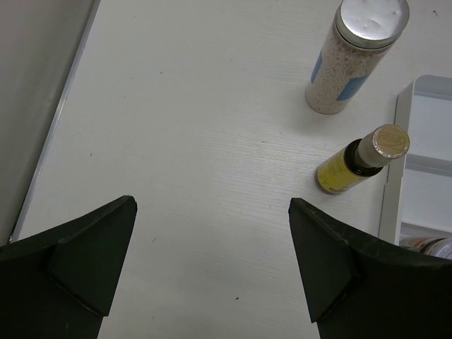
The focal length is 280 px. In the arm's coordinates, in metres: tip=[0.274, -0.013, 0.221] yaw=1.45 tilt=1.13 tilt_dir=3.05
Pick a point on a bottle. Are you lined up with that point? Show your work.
Bottle: at (361, 160)
Where the gripper would land, going straight down: (227, 225)
Offset right in the image ≈ 0.118 m
Offset up in the image ≈ 0.047 m
Image right, in the arm's axes = (cos(yaw), sin(yaw)) = (cos(1.45), sin(1.45)) = (0.121, 0.993)
Image up, in the arm's axes = (-sin(yaw), cos(yaw)) = (-0.993, 0.121)
Move = offset right × image right + offset up × image up = 0.118 × (0.121, 0.993) + 0.047 × (-0.993, 0.121) = (-0.032, 0.123) m
Target = tip + move = (0.274, -0.013) + (-0.032, 0.123) = (0.242, 0.110) m
Length of the move = √((-0.032)² + 0.123²) = 0.127 m
Lined up (within 0.02 m)? 0.127 ≥ 0.02, so no
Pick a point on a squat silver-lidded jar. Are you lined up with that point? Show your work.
Squat silver-lidded jar: at (368, 26)
Where the gripper would land, going straight down: (227, 225)
Offset right in the image ≈ 0.125 m
Offset up in the image ≈ 0.155 m
Image right, in the arm's axes = (cos(yaw), sin(yaw)) = (cos(1.45), sin(1.45)) = (0.121, 0.993)
Image up, in the arm's axes = (-sin(yaw), cos(yaw)) = (-0.993, 0.121)
Move = offset right × image right + offset up × image up = 0.125 × (0.121, 0.993) + 0.155 × (-0.993, 0.121) = (-0.139, 0.143) m
Target = tip + move = (0.274, -0.013) + (-0.139, 0.143) = (0.135, 0.130) m
Length of the move = √((-0.139)² + 0.143²) = 0.199 m
Lined up (within 0.02 m)? 0.199 ≥ 0.02, so no
